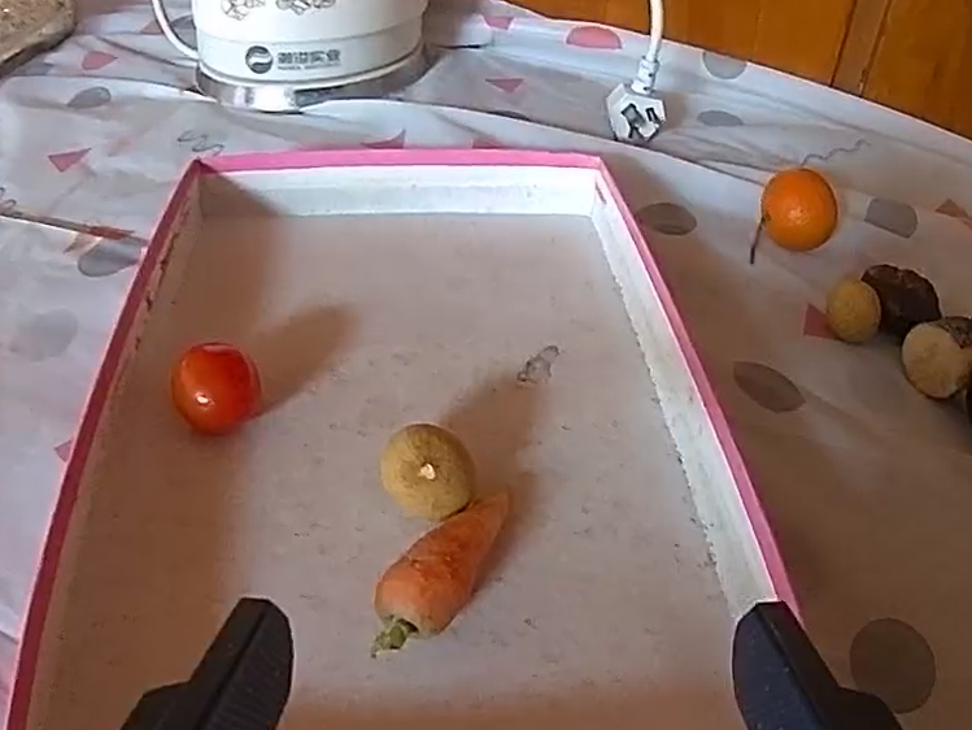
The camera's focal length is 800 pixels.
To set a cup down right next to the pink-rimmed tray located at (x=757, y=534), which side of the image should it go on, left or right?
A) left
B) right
B
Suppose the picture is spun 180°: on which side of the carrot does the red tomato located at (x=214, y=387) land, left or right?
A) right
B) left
A
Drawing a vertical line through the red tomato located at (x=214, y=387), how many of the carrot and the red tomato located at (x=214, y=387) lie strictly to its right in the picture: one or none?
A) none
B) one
B
